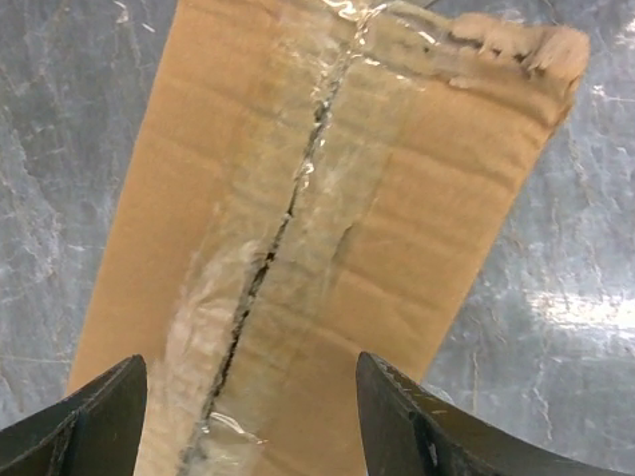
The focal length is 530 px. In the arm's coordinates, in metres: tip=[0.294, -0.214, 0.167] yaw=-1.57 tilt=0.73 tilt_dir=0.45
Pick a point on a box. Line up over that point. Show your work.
Box: pixel (342, 139)
Spot straight below the gripper: (271, 348)
Offset right in the picture ≈ 0.020 m
Offset up in the picture ≈ 0.063 m
Picture right, in the arm's axes = (cos(yaw), sin(yaw)) = (cos(-1.57), sin(-1.57)) = (0.001, -1.000)
Picture up, in the arm's axes = (-sin(yaw), cos(yaw)) = (1.000, 0.001)
Move = offset right · picture right + offset up · picture up = 0.020 · (0.001, -1.000) + 0.063 · (1.000, 0.001) = (0.063, -0.020) m
Target = tip + move = (0.294, -0.214) + (0.063, -0.020) = (0.357, -0.234) m
Length of the move = √(0.063² + (-0.020)²) = 0.066 m
Lined up before moving (within 0.02 m)? 0.066 ≥ 0.02, so no
